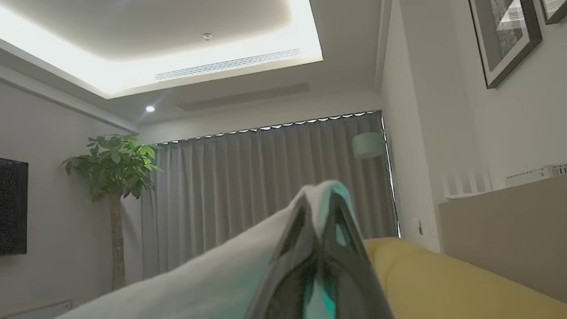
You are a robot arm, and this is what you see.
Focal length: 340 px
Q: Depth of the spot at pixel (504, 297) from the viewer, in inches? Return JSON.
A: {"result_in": 22}
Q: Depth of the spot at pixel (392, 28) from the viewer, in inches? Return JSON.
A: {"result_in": 94}
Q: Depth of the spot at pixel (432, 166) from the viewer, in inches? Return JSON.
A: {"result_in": 67}
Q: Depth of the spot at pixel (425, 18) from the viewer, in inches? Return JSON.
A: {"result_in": 74}
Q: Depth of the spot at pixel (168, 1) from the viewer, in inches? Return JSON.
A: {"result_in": 101}
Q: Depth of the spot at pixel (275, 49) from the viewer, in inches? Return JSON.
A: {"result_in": 127}
